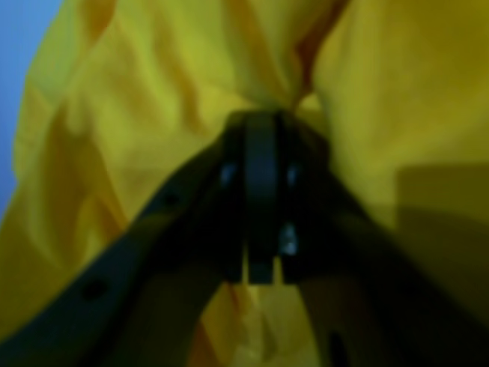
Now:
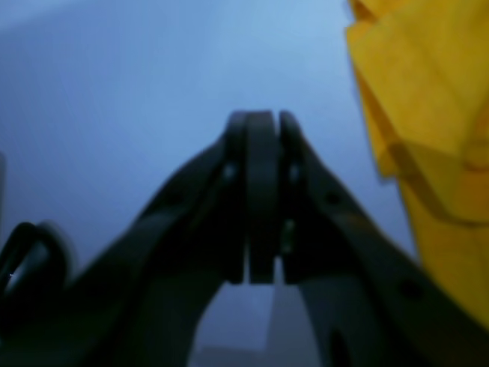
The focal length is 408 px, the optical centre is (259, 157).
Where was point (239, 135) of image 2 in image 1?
on the gripper
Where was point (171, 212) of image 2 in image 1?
on the gripper
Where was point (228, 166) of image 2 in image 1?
on the gripper
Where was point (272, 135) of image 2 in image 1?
on the gripper
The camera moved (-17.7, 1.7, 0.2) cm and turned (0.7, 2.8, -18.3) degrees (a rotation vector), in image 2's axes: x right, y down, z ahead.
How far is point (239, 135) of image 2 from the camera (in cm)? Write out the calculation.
Same point in image 1: it moves with the camera, so can't triangulate
Estimated depth: about 10.8 cm
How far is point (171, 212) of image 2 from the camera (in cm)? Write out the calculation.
Same point in image 1: it moves with the camera, so can't triangulate
Estimated depth: about 8.3 cm
